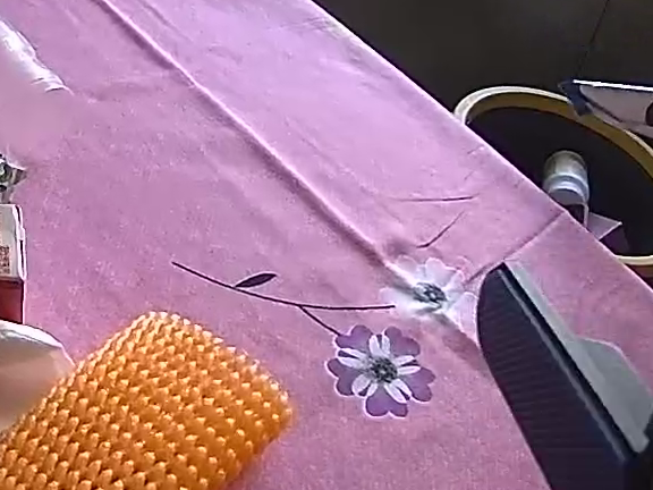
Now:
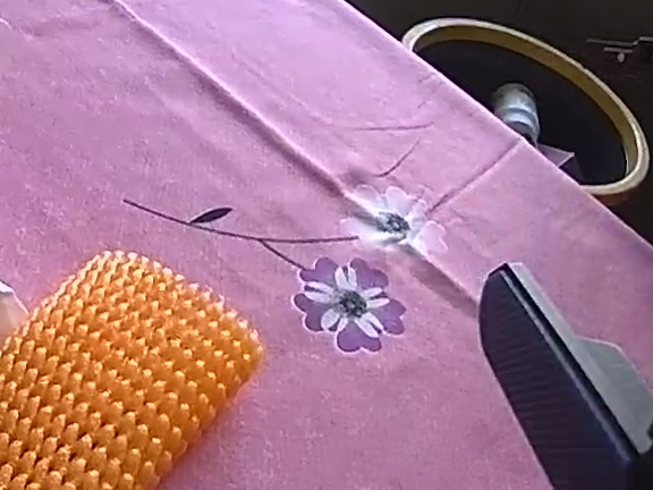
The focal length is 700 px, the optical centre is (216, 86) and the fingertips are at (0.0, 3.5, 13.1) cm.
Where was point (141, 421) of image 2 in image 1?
[170, 471]
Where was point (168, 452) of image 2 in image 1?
out of view
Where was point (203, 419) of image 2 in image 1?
[230, 472]
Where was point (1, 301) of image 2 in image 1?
[50, 353]
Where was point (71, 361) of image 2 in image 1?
[110, 412]
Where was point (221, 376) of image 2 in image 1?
[250, 433]
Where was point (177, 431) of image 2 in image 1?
[203, 482]
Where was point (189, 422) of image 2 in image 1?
[216, 474]
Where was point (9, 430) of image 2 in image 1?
[48, 471]
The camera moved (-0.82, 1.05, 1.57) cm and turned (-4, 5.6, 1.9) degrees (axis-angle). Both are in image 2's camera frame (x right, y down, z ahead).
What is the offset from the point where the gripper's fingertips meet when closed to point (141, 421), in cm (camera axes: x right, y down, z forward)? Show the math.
In image 1: (170, 471)
Lens distortion: too large to triangulate
Estimated depth ~ 18.8 cm
Right of the camera ~ -2.2 cm
Down from the camera ~ 9.8 cm
From the fingertips = (right, down, depth) - fingertips = (-2.2, 9.8, 18.8) - (0.0, 3.5, 13.1) = (-2.2, 6.3, 5.7) cm
Between the fingers? no
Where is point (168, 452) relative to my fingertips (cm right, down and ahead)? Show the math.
In image 1: out of view, so can't triangulate
Estimated depth ~ 18.7 cm
Right of the camera ~ -1.4 cm
Down from the camera ~ 10.8 cm
From the fingertips = (right, down, depth) - fingertips = (-1.4, 10.8, 18.7) - (0.0, 3.5, 13.1) = (-1.4, 7.3, 5.6) cm
Between the fingers? no
